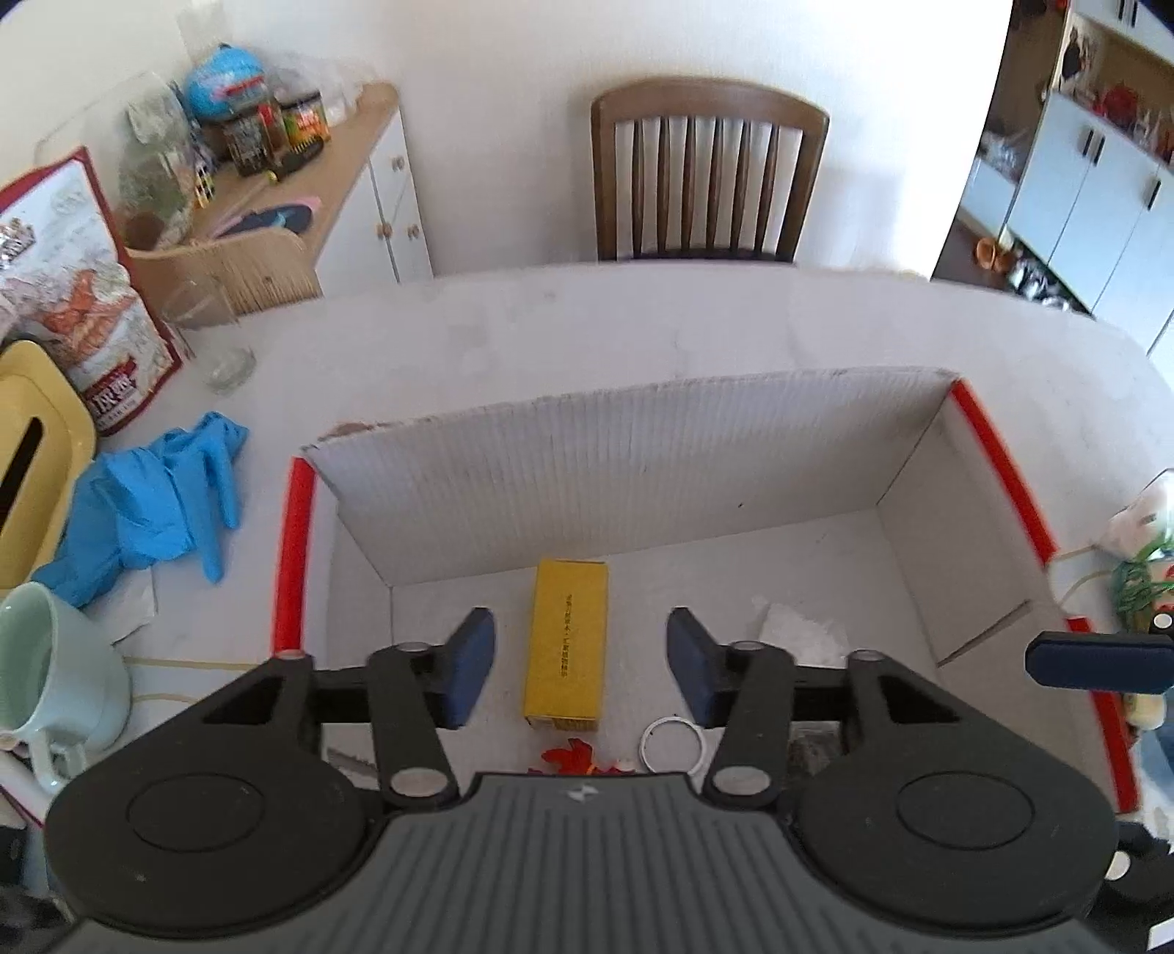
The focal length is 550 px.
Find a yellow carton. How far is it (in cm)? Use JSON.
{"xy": [566, 646], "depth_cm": 21.9}
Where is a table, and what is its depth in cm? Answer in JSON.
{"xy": [661, 323], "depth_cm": 38.7}
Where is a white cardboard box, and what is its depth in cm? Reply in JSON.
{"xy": [624, 478], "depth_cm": 23.1}
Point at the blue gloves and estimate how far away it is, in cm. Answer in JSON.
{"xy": [162, 500], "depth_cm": 25.7}
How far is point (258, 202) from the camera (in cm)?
51.0
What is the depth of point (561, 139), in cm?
88.8
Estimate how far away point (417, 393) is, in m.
0.35
